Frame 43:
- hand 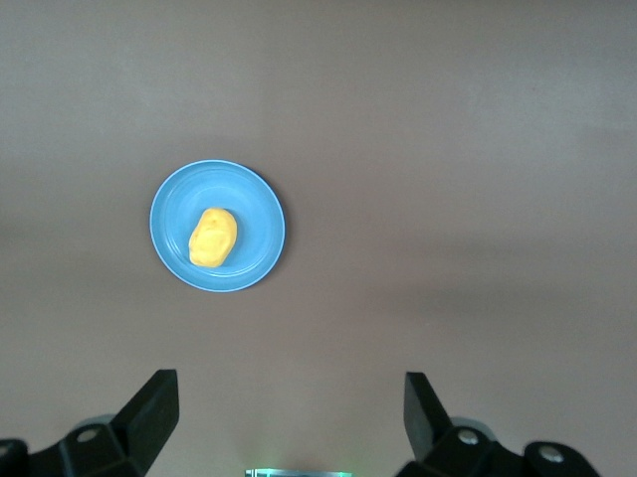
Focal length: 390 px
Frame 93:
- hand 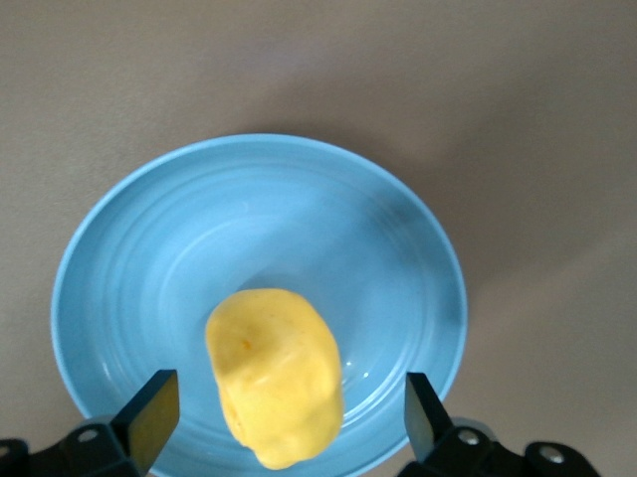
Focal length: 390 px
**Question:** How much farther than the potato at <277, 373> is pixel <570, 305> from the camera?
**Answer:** 5.2 centimetres.

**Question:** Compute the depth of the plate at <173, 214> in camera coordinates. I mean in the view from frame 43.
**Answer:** 58.1 centimetres.

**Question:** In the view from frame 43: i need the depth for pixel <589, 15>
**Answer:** 52.4 centimetres.

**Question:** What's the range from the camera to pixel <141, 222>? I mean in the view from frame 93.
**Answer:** 18.1 centimetres.

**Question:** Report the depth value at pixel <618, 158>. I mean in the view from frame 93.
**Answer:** 20.1 centimetres.

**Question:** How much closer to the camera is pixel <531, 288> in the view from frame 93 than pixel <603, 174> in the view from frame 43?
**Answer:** 35.3 centimetres.

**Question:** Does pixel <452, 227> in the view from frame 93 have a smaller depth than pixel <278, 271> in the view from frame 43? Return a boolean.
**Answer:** True

